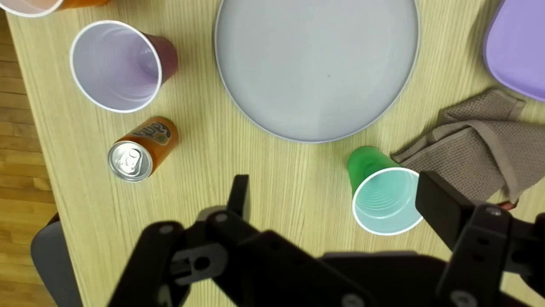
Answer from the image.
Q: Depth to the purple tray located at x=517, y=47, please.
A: Somewhere near 0.414 metres.
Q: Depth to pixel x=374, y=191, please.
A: Somewhere near 0.480 metres.
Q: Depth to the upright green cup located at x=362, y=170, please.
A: Somewhere near 0.396 metres.
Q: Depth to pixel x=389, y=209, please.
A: Somewhere near 0.443 metres.
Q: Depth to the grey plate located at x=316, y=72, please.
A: Somewhere near 0.430 metres.
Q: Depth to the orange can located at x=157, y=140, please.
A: Somewhere near 0.400 metres.
